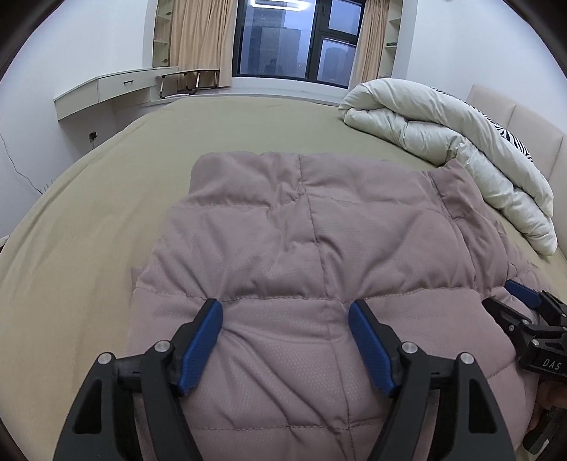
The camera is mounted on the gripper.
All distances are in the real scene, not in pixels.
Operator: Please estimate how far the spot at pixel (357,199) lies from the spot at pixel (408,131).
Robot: approx. 64.3 centimetres
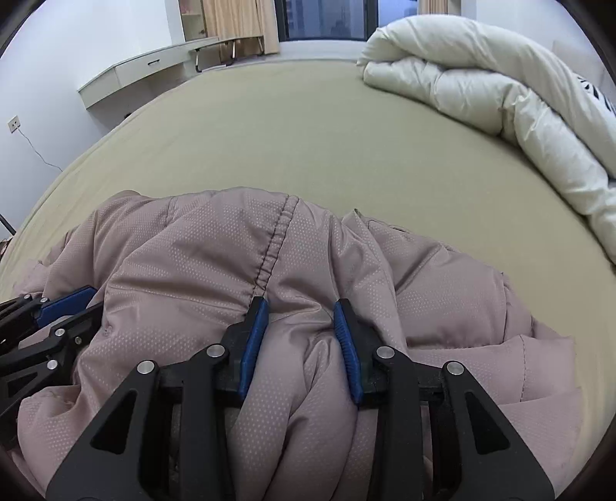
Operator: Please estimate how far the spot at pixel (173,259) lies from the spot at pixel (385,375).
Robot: approx. 12.4 centimetres
